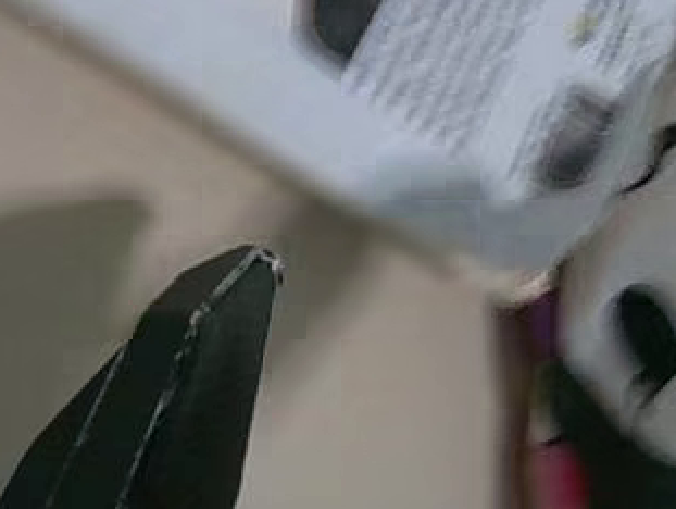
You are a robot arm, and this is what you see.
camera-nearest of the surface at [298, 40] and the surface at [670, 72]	the surface at [298, 40]
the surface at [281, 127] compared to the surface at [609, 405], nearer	the surface at [281, 127]
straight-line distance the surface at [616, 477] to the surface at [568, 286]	0.043 m
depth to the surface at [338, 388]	0.182 m
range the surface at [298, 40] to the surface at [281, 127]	0.015 m
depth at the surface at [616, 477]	0.192 m
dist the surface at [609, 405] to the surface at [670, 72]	0.073 m
